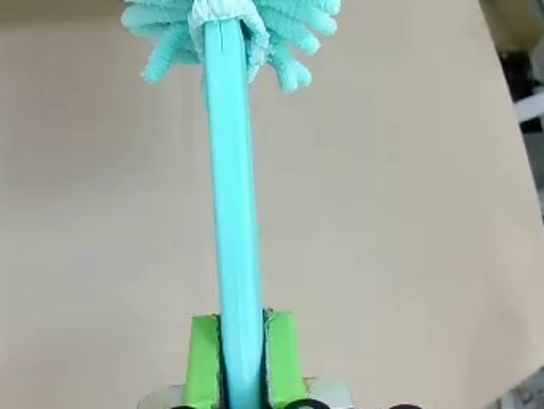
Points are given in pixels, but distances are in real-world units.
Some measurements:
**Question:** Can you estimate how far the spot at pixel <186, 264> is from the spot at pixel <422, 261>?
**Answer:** I get 0.237 m.

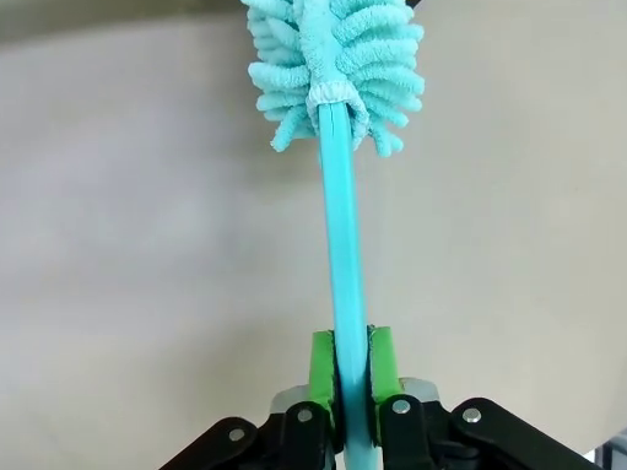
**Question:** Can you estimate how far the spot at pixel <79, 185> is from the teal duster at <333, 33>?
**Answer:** I get 0.189 m.

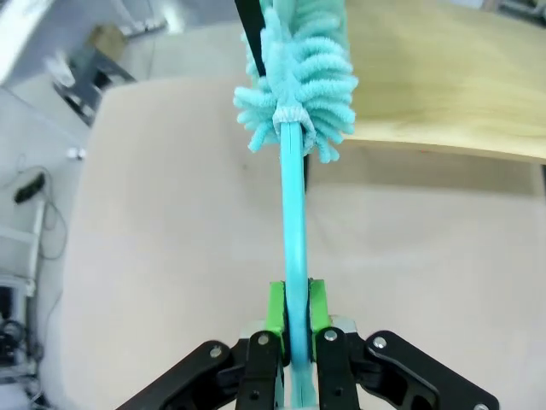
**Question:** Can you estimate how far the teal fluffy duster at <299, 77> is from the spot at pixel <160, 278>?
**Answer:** I get 0.373 m.

